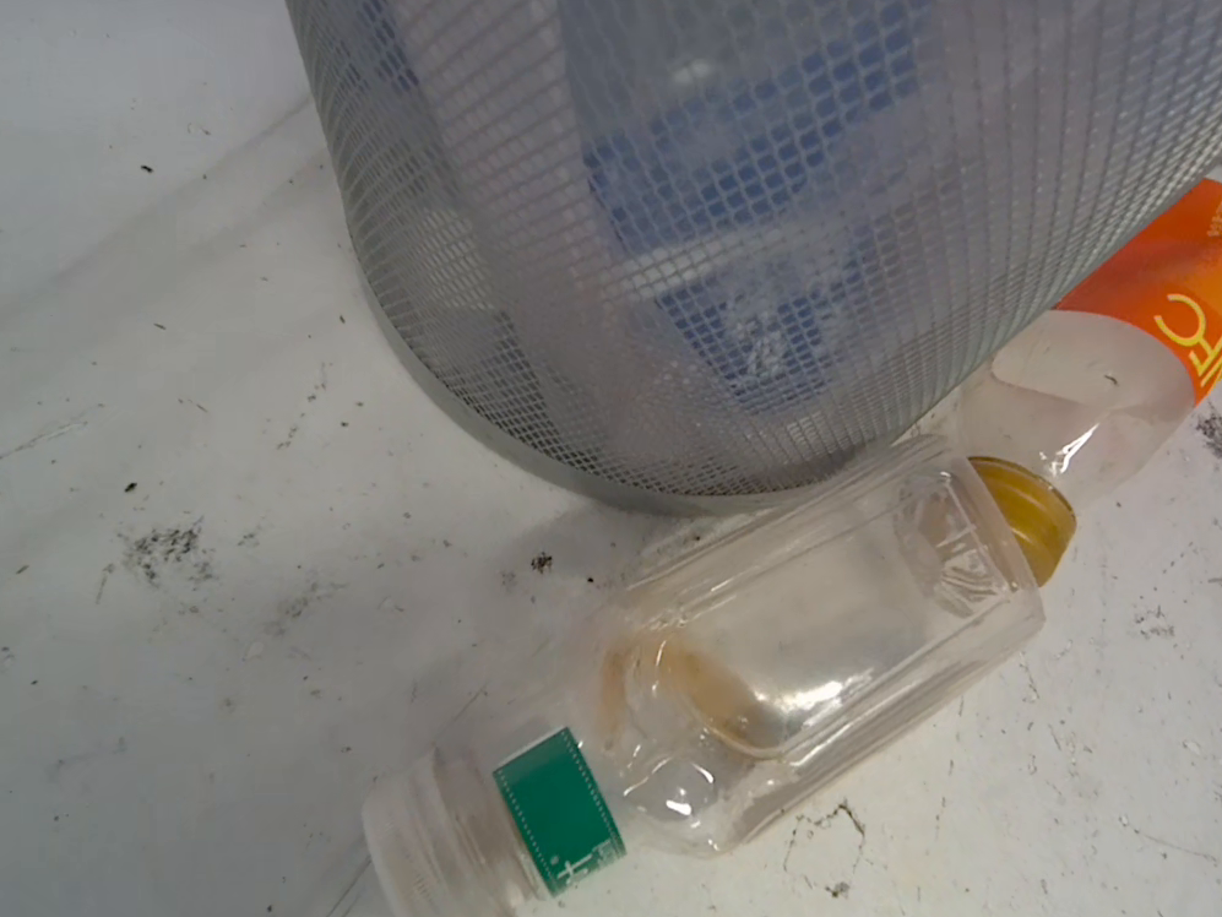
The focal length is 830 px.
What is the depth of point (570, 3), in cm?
11.3
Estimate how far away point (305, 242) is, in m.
0.263
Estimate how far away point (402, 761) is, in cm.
21.4
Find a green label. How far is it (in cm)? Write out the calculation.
Location: (552, 791)
Edges: (529, 748), (589, 873)
Size in pixels = √((589 − 529)² + (873 − 748)²) = 139 px
Actual size ≈ 2.9 cm
Depth = focal length × actual size / size in pixels = 830 × 2.9 / 139 = 17.3 cm
